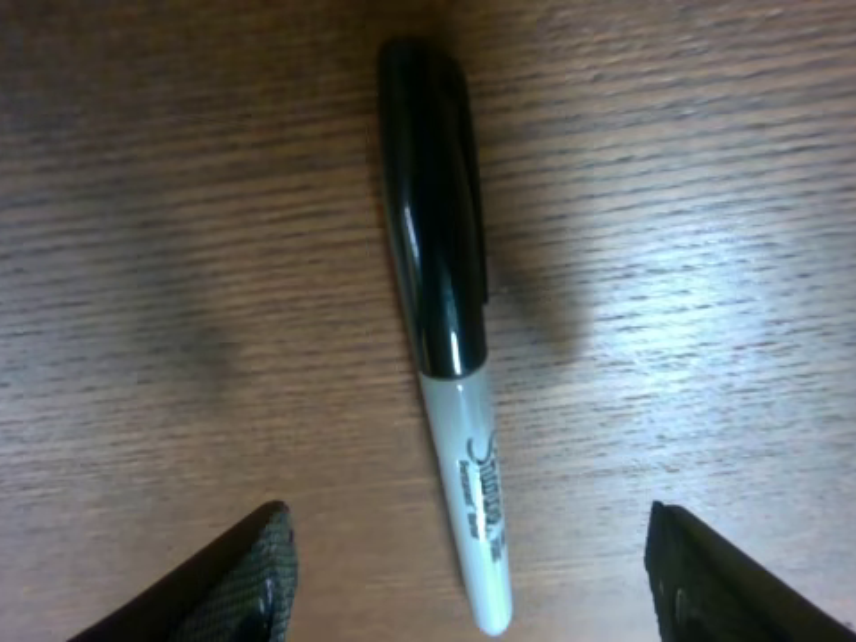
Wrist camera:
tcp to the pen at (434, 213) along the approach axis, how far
Still 0.4 inches.

